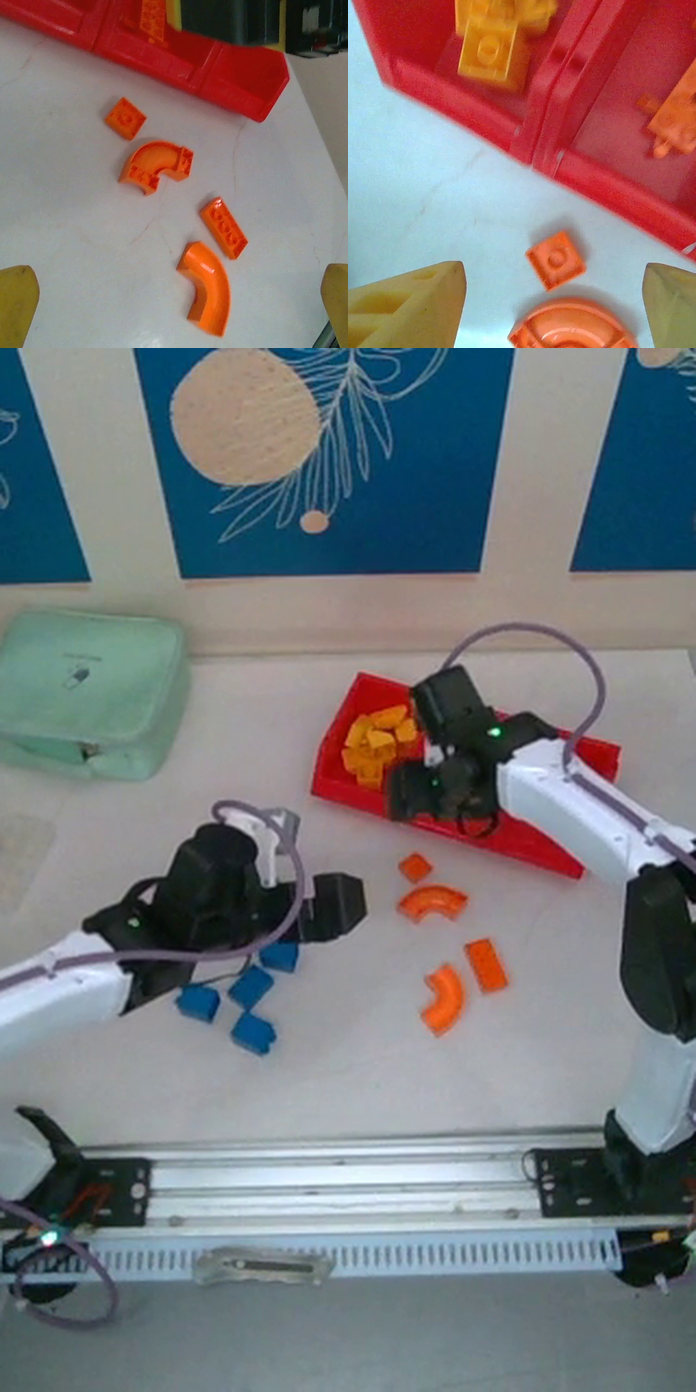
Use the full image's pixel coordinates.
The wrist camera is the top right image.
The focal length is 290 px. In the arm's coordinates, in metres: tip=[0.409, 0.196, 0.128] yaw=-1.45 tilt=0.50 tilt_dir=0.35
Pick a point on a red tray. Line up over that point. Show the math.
Red tray: pixel (625, 196)
Where the gripper would land: (573, 224)
Error right in the image ≈ 0.031 m
Error up in the image ≈ 0.023 m
Image right, in the arm's axes = (cos(yaw), sin(yaw)) = (cos(-1.45), sin(-1.45)) = (0.121, -0.993)
Image up, in the arm's axes = (-sin(yaw), cos(yaw)) = (0.993, 0.121)
Move = error right × image right + error up × image up = 0.031 × (0.121, -0.993) + 0.023 × (0.993, 0.121) = (0.027, -0.028) m
Goal = tip + move = (0.409, 0.196) + (0.027, -0.028) = (0.436, 0.168) m
Distance to move = √(0.027² + (-0.028)²) = 0.039 m
Lined up to begin with (within 0.02 m)? 0.039 ≥ 0.02, so no
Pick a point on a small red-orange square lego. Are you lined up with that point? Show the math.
Small red-orange square lego: pixel (556, 259)
Where the gripper would land: (573, 224)
Error right in the image ≈ -0.012 m
Error up in the image ≈ -0.024 m
Image right, in the arm's axes = (cos(yaw), sin(yaw)) = (cos(-1.45), sin(-1.45)) = (0.121, -0.993)
Image up, in the arm's axes = (-sin(yaw), cos(yaw)) = (0.993, 0.121)
Move = error right × image right + error up × image up = -0.012 × (0.121, -0.993) + (-0.024) × (0.993, 0.121) = (-0.025, 0.009) m
Goal = tip + move = (0.409, 0.196) + (-0.025, 0.009) = (0.384, 0.205) m
Distance to move = √((-0.025)² + 0.009²) = 0.027 m
Lined up (within 0.02 m)? 0.027 ≥ 0.02, so no
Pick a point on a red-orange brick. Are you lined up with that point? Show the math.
Red-orange brick: pixel (694, 94)
Where the gripper would land: (573, 224)
Error right in the image ≈ 0.075 m
Error up in the image ≈ 0.086 m
Image right, in the arm's axes = (cos(yaw), sin(yaw)) = (cos(-1.45), sin(-1.45)) = (0.121, -0.993)
Image up, in the arm's axes = (-sin(yaw), cos(yaw)) = (0.993, 0.121)
Move = error right × image right + error up × image up = 0.075 × (0.121, -0.993) + 0.086 × (0.993, 0.121) = (0.094, -0.064) m
Goal = tip + move = (0.409, 0.196) + (0.094, -0.064) = (0.503, 0.132) m
Distance to move = √(0.094² + (-0.064)²) = 0.114 m
Lined up (within 0.02 m)? 0.114 ≥ 0.02, so no
